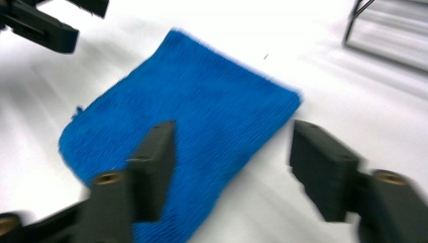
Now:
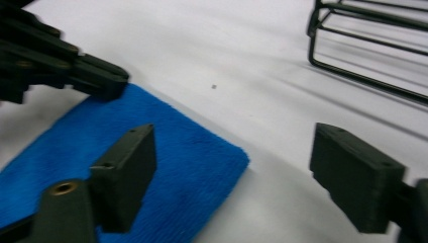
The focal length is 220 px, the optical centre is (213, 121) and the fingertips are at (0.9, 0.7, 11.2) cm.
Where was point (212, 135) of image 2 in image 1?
[267, 83]
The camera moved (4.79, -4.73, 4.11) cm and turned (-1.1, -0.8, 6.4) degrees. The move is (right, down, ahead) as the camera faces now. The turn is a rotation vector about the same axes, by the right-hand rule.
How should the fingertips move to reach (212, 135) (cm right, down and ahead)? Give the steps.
In image 1: (267, 83)
Lens distortion: small
With the camera's turn undone = (267, 83) rotated by (1.1, 0.8, -6.4) degrees = (266, 73)
Disparity in y = 73 - 135 = -62 px
Pixels from centre = 73 - 121 = -48 px
Depth = (focal length · move down - pixels from centre · move ahead) / disparity = (220 · (-4.73) - (-48) · 4.11) / (-62) = (-1040.6 - (-197.28)) / (-62) = -843.32 / (-62) = 13.6 cm
Right of the camera = (x - centre x) · depth / focal length = (212 - 213) · 13.6 / 220 = -0.1 cm
Down from the camera = (y - centre y) · depth / focal length = (135 - 121) · 13.6 / 220 = 0.9 cm
Offset = (right, down, depth) - fingertips = (-0.1, 0.9, 13.6) - (0.9, 0.7, 11.2) = (-1.0, 0.2, 2.4) cm
Would the fingertips close on that exact spot? no
